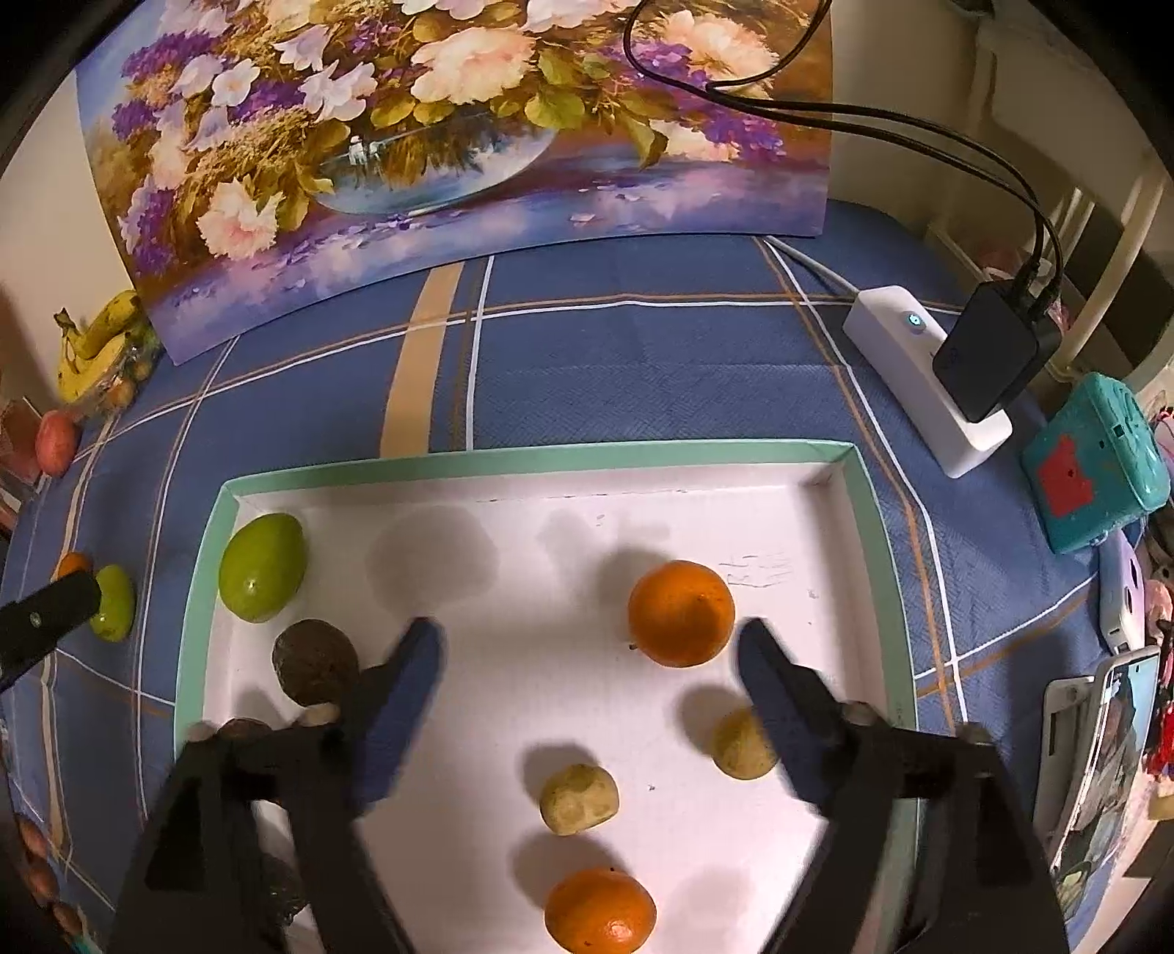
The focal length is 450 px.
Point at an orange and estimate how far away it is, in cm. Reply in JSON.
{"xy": [679, 607], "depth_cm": 13.4}
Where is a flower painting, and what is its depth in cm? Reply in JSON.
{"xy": [360, 190], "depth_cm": 22.1}
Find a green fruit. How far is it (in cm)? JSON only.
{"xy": [263, 564], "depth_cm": 15.0}
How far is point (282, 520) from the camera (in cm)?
16.6
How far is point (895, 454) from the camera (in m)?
0.186
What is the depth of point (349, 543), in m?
0.183
